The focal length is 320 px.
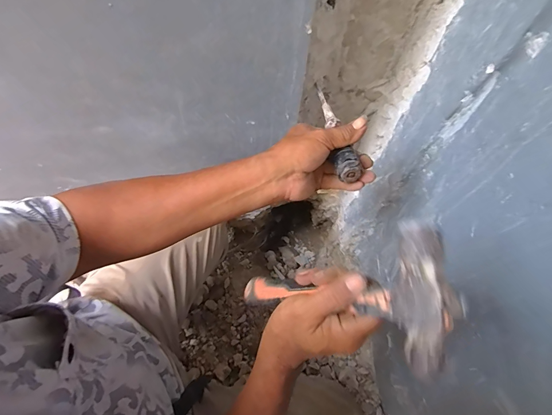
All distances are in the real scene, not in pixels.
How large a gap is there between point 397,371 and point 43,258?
0.578m

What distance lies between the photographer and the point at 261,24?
0.382m

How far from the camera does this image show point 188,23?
374mm

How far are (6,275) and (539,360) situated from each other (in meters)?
0.457

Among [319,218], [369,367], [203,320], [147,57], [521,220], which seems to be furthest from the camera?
[319,218]

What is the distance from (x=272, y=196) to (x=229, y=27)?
205 millimetres

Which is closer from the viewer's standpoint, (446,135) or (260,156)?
(260,156)

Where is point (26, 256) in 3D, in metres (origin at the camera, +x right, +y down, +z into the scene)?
(-0.214, 0.042, 0.274)

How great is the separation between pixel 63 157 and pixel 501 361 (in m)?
0.707

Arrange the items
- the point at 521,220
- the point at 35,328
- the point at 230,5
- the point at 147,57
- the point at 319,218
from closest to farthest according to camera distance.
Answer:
the point at 35,328, the point at 521,220, the point at 230,5, the point at 147,57, the point at 319,218

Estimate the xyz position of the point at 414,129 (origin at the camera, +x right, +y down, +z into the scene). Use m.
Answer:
(0.207, -0.116, 0.488)

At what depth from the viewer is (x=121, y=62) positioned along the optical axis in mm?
418

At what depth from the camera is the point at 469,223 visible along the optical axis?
385 millimetres

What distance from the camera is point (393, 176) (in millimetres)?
555

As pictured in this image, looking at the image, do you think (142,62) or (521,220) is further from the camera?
(142,62)

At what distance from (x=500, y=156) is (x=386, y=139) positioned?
28.2 cm

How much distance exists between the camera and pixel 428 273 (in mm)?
240

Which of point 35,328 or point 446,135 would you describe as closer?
point 35,328

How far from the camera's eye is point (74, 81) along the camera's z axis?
44.3 centimetres

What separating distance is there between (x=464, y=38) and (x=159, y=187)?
379 mm

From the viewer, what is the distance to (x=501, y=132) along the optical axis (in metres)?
0.332

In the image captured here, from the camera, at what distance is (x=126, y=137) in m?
0.540

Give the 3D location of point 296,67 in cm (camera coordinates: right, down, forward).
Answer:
(2.8, -18.8, 43.8)
